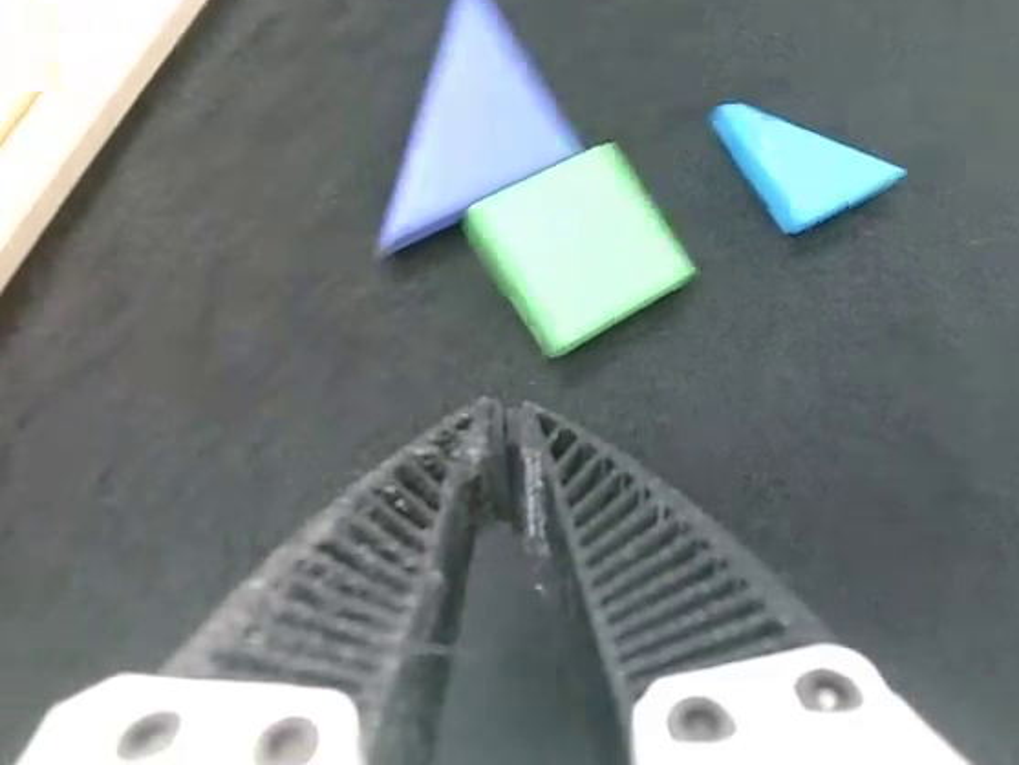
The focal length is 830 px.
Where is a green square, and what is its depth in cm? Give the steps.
Position in the image: (577, 246)
Edges: (500, 290), (652, 202)
Size in the image = √((652 − 500)² + (290 − 202)²) = 176 px
True size ≈ 3.8 cm
Distance = focal length × true size / size in the image = 830 × 3.8 / 176 = 17.9 cm
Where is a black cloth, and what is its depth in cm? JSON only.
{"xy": [954, 436], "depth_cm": 19.1}
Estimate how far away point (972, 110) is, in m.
0.225
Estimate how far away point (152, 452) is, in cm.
14.7
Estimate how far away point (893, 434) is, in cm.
18.7
